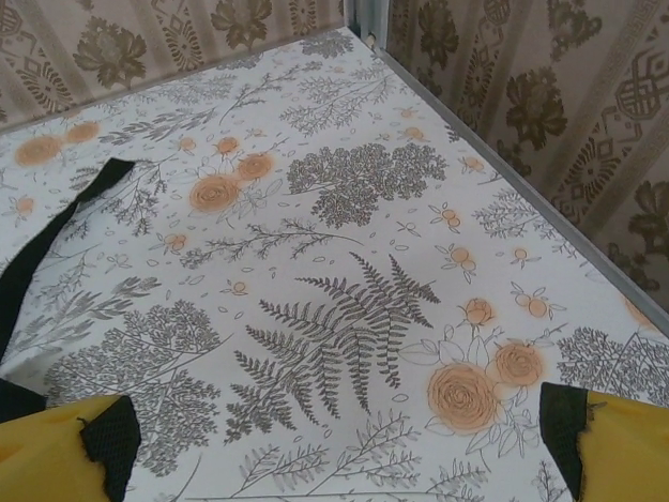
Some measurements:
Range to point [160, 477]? approx. 225 millimeters
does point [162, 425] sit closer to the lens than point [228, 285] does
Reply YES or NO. YES
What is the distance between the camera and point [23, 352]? approx. 269 millimeters
